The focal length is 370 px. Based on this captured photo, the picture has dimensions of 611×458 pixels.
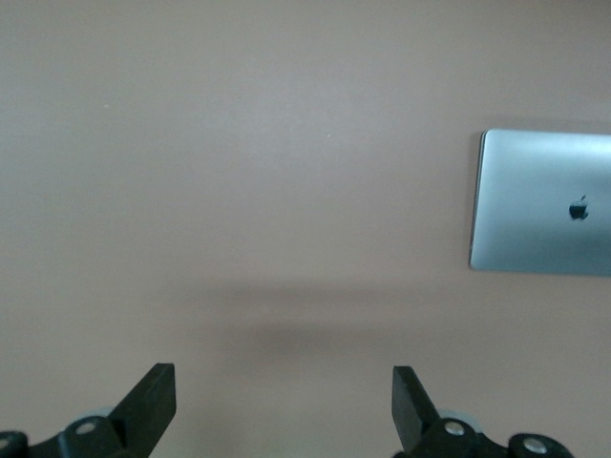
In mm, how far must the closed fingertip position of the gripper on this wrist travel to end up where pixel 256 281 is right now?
411

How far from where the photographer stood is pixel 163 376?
13.8 cm

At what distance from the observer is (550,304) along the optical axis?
57.7cm

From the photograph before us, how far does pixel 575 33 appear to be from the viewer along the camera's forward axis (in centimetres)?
53.2

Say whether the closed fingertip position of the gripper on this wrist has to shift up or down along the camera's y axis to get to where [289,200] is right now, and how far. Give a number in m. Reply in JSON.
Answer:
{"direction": "up", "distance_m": 0.111}

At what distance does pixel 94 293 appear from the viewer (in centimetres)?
57.0

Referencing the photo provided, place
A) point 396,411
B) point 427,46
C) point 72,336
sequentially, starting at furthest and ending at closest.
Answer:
point 72,336
point 427,46
point 396,411

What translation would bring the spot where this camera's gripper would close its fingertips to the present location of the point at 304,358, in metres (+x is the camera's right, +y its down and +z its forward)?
(0.003, 0.135, 0.419)

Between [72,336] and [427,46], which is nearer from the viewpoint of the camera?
[427,46]

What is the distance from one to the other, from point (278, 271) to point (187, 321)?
163 mm

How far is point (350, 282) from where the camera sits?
570 mm

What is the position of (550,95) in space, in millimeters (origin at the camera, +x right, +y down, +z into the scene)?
(358, -203, 542)

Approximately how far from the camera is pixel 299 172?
551mm

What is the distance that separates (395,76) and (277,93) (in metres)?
0.17

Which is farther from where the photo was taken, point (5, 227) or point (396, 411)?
point (5, 227)

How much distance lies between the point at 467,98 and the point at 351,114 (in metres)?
0.17

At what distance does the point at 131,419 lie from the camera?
0.375ft

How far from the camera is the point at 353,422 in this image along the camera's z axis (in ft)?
1.95

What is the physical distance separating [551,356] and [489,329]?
0.11 m

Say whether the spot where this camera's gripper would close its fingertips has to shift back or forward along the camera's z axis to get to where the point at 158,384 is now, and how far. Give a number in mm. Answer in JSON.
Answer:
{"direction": "back", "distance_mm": 31}

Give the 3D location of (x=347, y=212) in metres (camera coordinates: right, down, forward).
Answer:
(0.059, -0.032, 0.559)

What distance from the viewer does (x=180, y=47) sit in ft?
1.74

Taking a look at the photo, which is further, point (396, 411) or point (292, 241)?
point (292, 241)

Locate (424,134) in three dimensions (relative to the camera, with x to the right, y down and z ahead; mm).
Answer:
(172, -147, 547)

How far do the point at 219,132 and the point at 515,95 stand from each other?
1.443ft

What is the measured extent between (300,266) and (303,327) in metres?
0.10

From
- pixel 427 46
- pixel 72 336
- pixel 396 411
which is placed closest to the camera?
pixel 396 411
